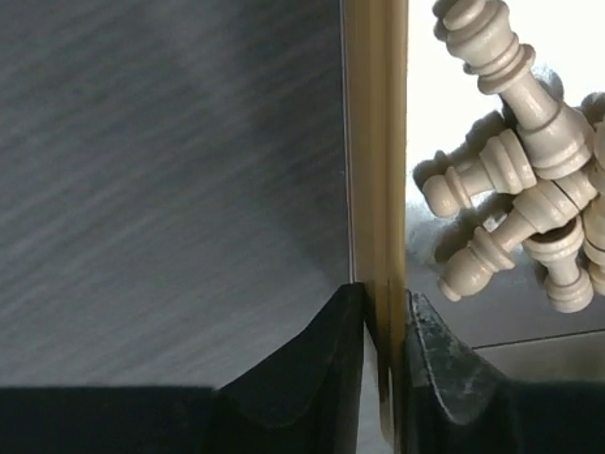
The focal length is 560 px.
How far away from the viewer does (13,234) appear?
154 mm

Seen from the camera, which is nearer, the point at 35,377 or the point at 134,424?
the point at 134,424

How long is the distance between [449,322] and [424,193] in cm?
5.1

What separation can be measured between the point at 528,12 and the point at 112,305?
0.442 feet

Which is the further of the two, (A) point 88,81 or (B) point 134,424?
(A) point 88,81

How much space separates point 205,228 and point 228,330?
3.5 centimetres

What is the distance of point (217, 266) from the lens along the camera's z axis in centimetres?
16.3

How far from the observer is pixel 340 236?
6.33 inches

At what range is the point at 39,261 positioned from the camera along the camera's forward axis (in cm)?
15.8

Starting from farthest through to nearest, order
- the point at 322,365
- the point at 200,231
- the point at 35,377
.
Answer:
the point at 35,377 → the point at 200,231 → the point at 322,365

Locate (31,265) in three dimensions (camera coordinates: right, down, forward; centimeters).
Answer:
(-6.9, 1.0, 15.8)

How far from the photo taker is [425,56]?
13.2 cm

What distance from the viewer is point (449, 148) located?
0.480 ft

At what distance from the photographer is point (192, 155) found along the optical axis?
0.15 metres

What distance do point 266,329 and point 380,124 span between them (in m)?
0.10

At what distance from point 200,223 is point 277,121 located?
0.115 feet

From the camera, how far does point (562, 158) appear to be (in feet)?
0.46

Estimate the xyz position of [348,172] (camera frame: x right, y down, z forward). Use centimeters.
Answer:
(1.3, -1.4, 14.9)

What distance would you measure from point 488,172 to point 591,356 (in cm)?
8.5

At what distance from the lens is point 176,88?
137 mm

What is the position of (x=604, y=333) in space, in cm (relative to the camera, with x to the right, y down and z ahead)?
(10.8, 3.8, 18.7)

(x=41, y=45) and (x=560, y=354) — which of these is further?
(x=560, y=354)

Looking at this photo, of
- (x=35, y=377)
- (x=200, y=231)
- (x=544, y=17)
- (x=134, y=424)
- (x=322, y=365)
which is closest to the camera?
(x=134, y=424)
